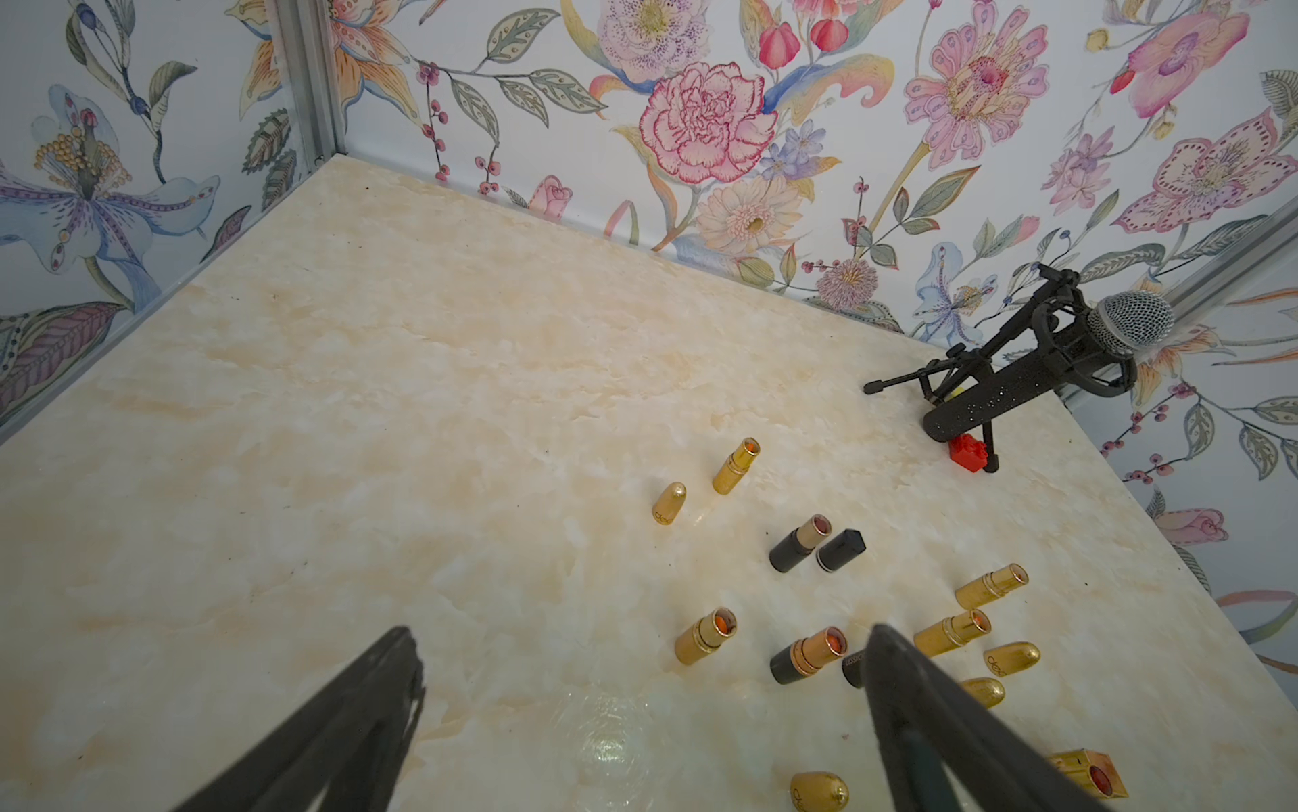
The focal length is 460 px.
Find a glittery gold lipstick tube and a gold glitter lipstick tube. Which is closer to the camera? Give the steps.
Glittery gold lipstick tube: pixel (737, 466), depth ~ 38.1 cm
Gold glitter lipstick tube: pixel (714, 630), depth ~ 27.0 cm
Compare the depths: 27.0 < 38.1
Answer: gold glitter lipstick tube
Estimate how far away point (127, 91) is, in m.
0.345
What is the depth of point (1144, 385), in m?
0.715
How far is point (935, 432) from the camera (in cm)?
55.6
